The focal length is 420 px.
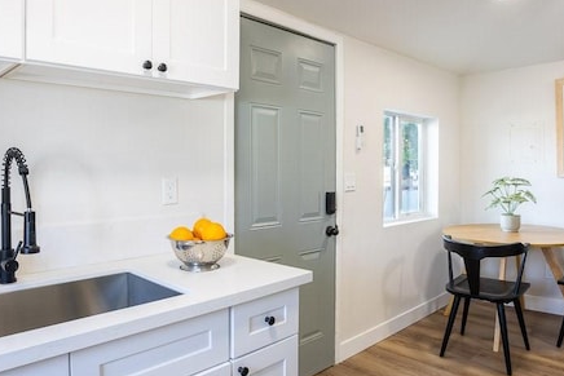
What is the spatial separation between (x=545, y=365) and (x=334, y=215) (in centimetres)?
162

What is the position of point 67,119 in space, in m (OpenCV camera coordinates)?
(-0.77, -0.25, 1.50)

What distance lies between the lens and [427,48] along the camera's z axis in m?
3.22

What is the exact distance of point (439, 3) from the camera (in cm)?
258

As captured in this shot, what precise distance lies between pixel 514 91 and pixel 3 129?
3.91m

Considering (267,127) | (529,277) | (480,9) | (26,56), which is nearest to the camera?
(26,56)

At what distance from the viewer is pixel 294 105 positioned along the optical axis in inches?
93.4

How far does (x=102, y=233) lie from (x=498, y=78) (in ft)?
12.1

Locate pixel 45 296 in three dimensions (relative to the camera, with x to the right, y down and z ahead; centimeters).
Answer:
(-76, 35, 137)

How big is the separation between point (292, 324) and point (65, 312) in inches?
30.1

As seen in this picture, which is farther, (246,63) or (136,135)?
(246,63)

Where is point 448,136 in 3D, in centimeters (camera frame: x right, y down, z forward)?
(152, -48, 391)

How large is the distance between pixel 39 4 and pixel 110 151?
1.98ft

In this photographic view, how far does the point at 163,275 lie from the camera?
4.77ft

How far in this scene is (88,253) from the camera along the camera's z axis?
1.57 meters

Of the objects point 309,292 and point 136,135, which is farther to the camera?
point 309,292

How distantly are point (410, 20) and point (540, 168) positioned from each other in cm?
193

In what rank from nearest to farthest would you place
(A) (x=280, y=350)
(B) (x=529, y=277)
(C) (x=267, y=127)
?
(A) (x=280, y=350)
(C) (x=267, y=127)
(B) (x=529, y=277)

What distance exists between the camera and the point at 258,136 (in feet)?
7.14

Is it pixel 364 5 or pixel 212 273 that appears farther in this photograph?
pixel 364 5

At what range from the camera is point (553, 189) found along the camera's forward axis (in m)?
3.64

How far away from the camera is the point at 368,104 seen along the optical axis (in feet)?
9.62

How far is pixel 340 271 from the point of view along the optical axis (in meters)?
2.74
